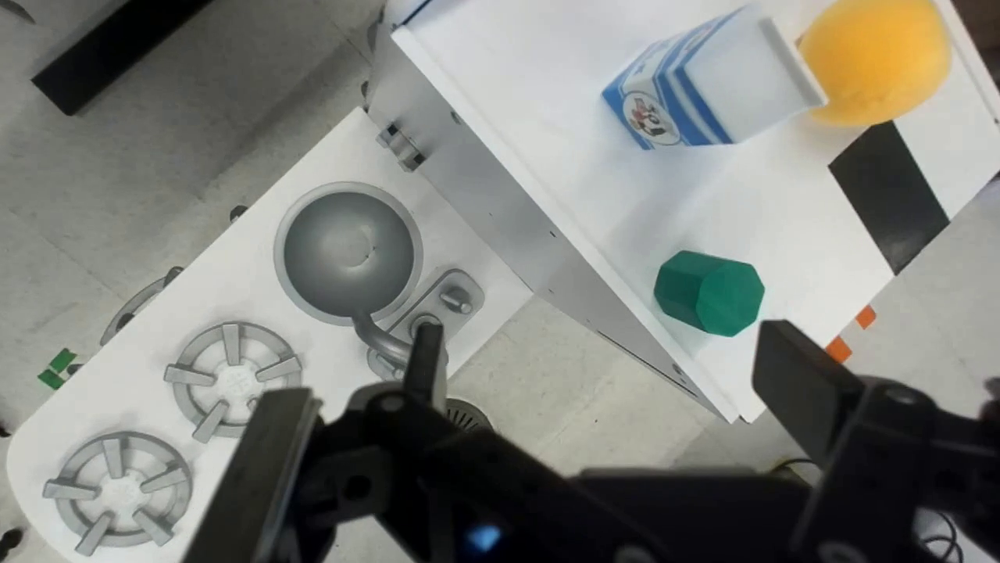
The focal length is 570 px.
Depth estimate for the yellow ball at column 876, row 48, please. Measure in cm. 26.6cm.
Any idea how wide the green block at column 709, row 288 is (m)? 0.036m.
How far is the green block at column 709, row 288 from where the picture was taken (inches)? 10.8in.
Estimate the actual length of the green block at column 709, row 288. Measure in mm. 53mm.
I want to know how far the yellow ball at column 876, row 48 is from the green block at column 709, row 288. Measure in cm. 13.4cm.
